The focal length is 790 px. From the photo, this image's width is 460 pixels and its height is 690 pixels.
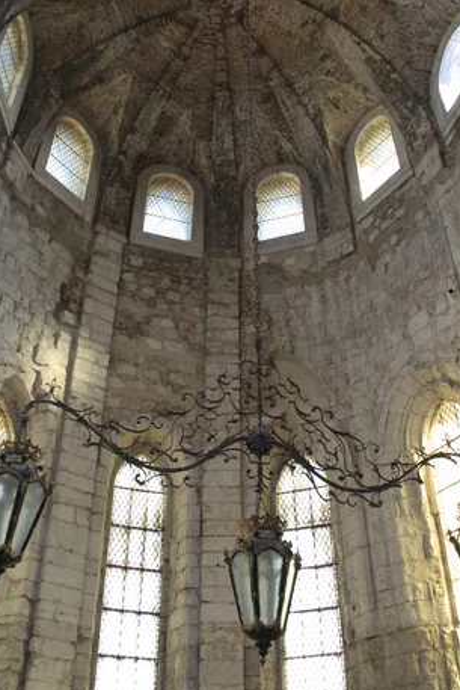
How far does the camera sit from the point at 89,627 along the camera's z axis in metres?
7.40

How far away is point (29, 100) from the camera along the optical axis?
30.6 ft

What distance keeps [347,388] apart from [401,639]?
273cm

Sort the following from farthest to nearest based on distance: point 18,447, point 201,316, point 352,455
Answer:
point 201,316, point 352,455, point 18,447

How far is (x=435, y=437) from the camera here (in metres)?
8.09

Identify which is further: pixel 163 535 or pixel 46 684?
pixel 163 535

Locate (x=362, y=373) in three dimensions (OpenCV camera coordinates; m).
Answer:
(1.46, 0.31, 8.73)

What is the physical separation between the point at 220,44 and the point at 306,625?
291 inches

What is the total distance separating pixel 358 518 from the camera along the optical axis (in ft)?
25.7

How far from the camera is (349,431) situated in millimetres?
8492

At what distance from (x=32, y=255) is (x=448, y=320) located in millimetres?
4512

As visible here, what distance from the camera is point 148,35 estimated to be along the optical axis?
10.3 meters

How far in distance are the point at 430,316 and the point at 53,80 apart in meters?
5.37

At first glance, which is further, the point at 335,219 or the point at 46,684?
the point at 335,219

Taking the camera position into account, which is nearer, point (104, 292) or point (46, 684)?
point (46, 684)

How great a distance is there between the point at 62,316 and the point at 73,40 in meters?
3.57

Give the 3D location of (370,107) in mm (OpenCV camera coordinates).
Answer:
(1861, -3142, 10355)

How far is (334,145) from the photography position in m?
10.6

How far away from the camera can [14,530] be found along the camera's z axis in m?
3.76

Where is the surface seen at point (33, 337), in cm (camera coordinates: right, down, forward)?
(-205, -8, 835)

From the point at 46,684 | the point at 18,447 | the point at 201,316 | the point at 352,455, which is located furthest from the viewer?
the point at 201,316

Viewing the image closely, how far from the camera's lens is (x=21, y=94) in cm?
915

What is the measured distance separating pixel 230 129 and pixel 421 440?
5.25 m
